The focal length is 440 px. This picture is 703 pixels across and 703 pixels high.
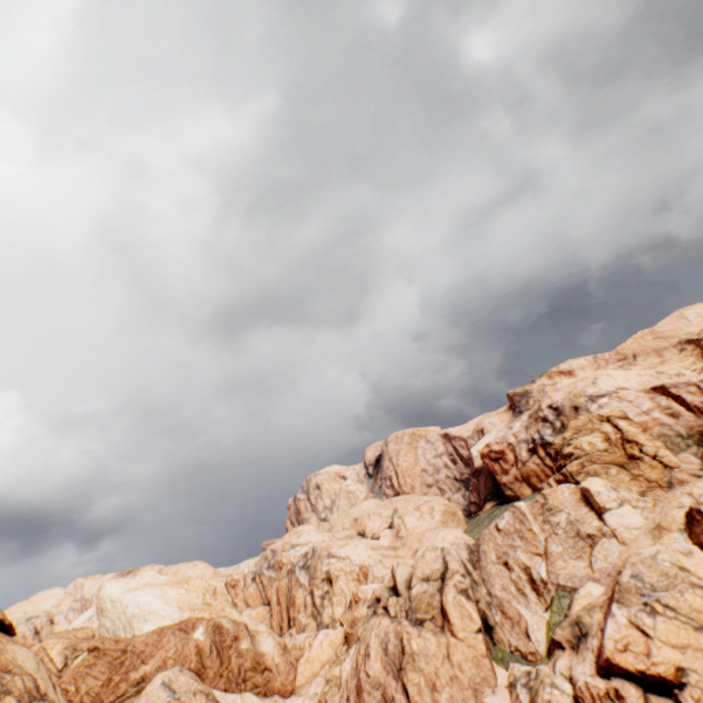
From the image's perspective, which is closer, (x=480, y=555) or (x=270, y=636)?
(x=480, y=555)

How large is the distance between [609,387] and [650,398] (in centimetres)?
4884

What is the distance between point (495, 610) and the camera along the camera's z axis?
28658 mm

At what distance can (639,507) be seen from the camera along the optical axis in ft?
92.3

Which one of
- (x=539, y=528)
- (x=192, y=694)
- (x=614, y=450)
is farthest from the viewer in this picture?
(x=192, y=694)

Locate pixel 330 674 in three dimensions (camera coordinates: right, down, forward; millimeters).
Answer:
(-1674, 25659, 34858)

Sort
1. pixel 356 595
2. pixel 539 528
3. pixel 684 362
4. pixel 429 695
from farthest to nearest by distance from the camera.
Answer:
1. pixel 684 362
2. pixel 356 595
3. pixel 539 528
4. pixel 429 695

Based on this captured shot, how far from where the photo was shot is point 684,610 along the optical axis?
65.5ft

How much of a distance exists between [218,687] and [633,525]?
43.1 m

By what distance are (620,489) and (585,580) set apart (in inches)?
276

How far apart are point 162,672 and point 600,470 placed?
4461 centimetres

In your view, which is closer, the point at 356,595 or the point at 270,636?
the point at 270,636

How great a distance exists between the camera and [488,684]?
2494 centimetres

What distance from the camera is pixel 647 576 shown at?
21.7 m

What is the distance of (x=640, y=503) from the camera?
28.3 m

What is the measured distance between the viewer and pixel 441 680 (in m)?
26.2

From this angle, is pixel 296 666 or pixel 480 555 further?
pixel 296 666

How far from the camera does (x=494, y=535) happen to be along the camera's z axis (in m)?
31.0

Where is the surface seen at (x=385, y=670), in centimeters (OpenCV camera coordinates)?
(215, 2040, 2812)

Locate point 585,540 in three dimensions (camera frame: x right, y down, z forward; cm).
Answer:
(1497, 1216, 2840)

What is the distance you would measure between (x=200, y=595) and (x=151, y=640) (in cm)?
1252

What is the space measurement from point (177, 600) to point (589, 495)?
53306 millimetres

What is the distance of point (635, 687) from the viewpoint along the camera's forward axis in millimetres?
19599
